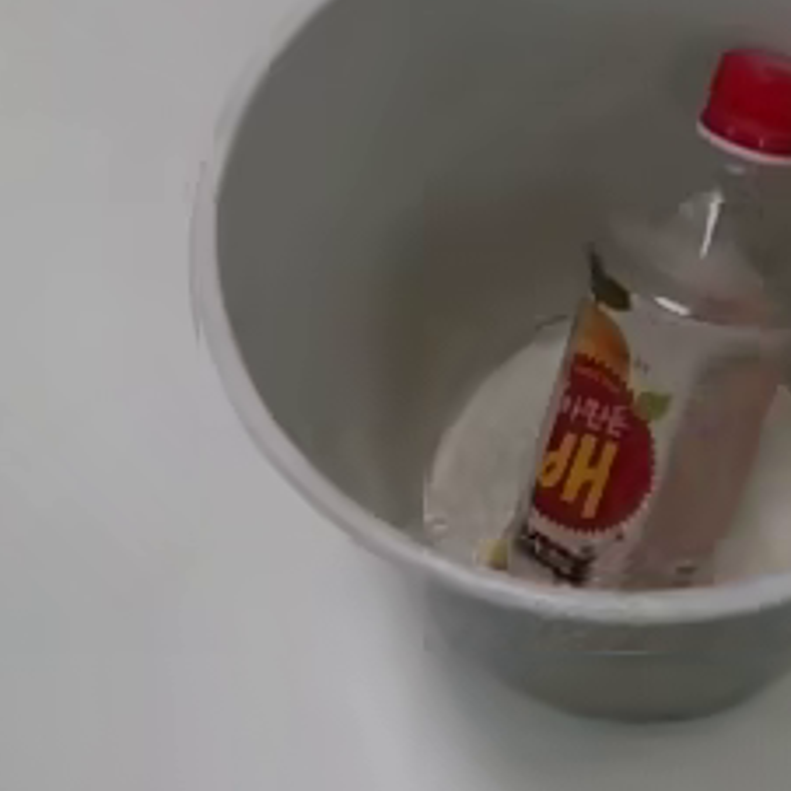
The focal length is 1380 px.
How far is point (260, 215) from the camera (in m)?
0.373
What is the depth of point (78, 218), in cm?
62.8
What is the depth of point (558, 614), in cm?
28.0
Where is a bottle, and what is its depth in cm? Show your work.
Location: (663, 400)
Edges: (588, 296), (787, 352)
Size in pixels = sqrt((787 - 588)**2 + (352 - 296)**2) = 207 px
Actual size ~ 6.1 cm
Distance = focal length * actual size / size in pixels = 1380 * 6.1 / 207 = 40.7 cm
